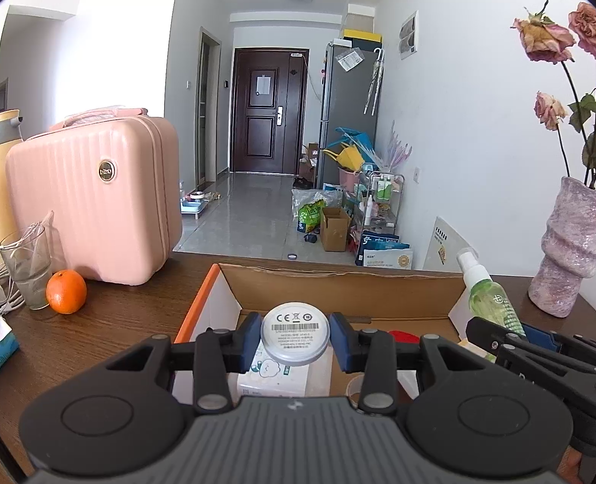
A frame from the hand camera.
estimated depth of pixel (188,190):
3.07 m
pixel (289,172) observed depth:
4.55 m
true distance pixel (188,190) to pixel (496,244):
3.03 m
camera depth of pixel (220,72):
3.38 m
farther of pixel (135,338) and pixel (231,253):
pixel (231,253)
pixel (210,16) depth:
2.57 m
pixel (496,244) distance to camera:
0.84 m
